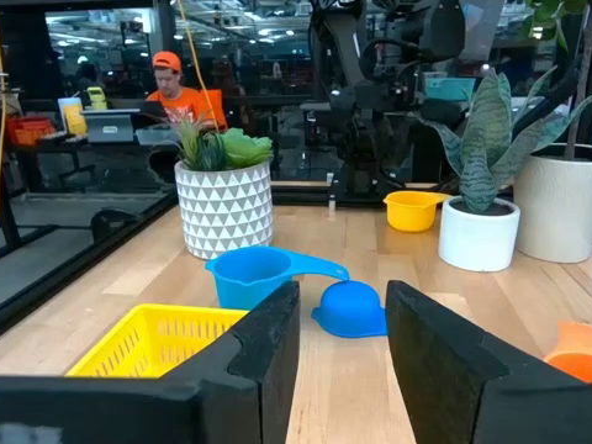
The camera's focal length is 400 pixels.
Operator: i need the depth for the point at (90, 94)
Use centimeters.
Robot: Roughly 218.4 centimeters.
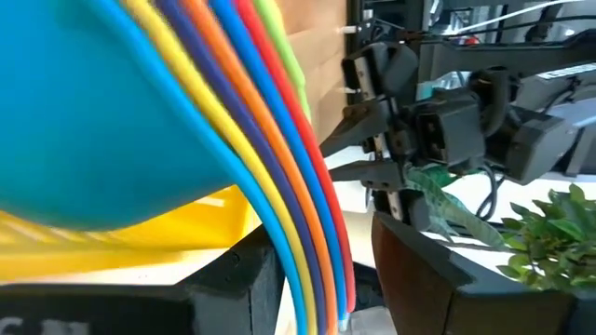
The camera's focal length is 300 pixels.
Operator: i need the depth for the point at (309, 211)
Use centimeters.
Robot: Roughly 8.1 centimeters.
